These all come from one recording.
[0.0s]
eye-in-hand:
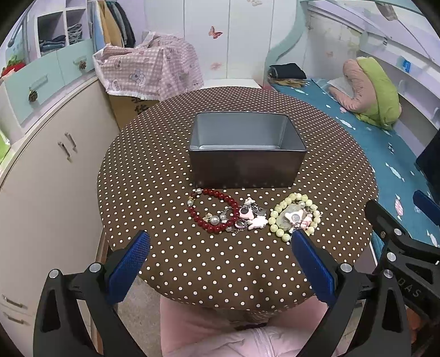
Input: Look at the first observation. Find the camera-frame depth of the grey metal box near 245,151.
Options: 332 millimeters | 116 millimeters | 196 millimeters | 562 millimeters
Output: 196 millimeters
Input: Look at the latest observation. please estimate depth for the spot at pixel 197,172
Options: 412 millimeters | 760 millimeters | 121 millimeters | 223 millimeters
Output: 223 millimeters
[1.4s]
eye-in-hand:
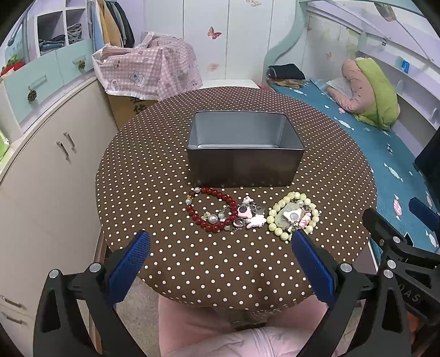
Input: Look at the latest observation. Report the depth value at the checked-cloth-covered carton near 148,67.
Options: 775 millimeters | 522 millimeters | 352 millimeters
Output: 775 millimeters
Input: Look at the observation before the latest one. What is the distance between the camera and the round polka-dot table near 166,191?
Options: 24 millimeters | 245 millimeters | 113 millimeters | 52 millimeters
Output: 245 millimeters
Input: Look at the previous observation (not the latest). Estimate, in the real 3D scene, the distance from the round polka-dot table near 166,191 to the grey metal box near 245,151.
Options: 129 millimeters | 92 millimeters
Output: 129 millimeters
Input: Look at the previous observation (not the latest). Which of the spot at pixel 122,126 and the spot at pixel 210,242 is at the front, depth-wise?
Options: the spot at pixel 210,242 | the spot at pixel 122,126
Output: the spot at pixel 210,242
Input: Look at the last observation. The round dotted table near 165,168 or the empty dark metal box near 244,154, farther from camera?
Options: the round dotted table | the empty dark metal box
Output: the round dotted table
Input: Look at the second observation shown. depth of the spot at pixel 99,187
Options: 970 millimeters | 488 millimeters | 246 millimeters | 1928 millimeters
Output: 246 millimeters
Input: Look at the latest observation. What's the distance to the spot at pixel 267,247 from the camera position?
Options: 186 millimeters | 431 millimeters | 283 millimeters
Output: 186 millimeters
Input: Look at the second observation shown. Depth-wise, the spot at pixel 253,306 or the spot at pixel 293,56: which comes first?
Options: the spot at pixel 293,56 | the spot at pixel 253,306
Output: the spot at pixel 253,306
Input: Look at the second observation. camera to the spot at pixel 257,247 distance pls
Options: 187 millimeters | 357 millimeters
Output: 187 millimeters
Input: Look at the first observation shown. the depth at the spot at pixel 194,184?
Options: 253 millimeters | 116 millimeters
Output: 253 millimeters
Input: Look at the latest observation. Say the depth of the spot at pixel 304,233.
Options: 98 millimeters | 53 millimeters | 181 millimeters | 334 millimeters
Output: 98 millimeters
